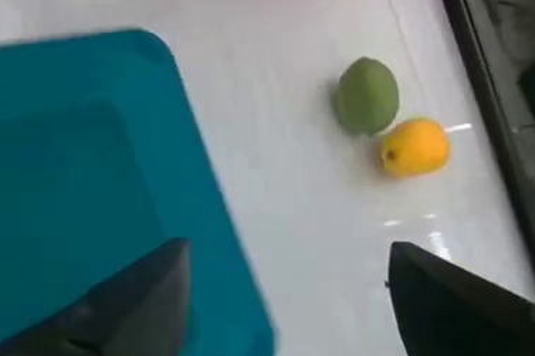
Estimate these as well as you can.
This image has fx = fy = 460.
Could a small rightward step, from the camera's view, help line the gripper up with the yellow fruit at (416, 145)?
Yes
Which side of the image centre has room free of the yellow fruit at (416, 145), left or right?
Left
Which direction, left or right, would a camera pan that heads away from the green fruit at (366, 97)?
Left
